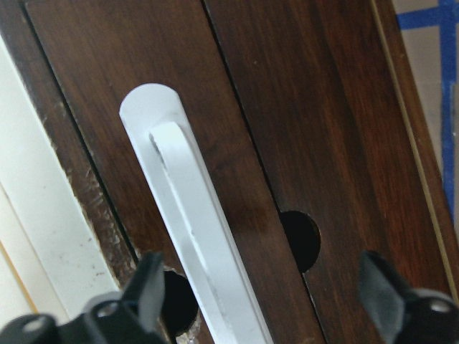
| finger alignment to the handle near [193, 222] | 0.029 meters left, 0.020 meters up |
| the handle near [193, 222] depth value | 0.141 meters |
